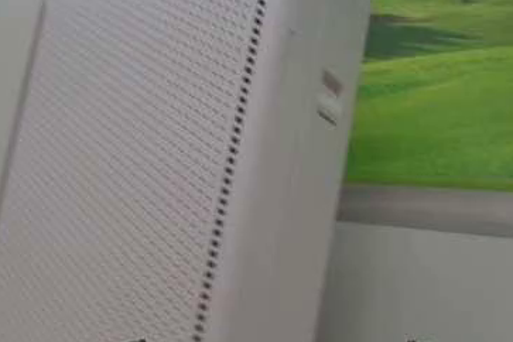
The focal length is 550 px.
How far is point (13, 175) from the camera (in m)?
1.022
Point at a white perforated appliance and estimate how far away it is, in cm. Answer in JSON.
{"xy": [170, 192], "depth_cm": 77.9}
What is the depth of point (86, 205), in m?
0.880
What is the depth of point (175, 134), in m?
0.792
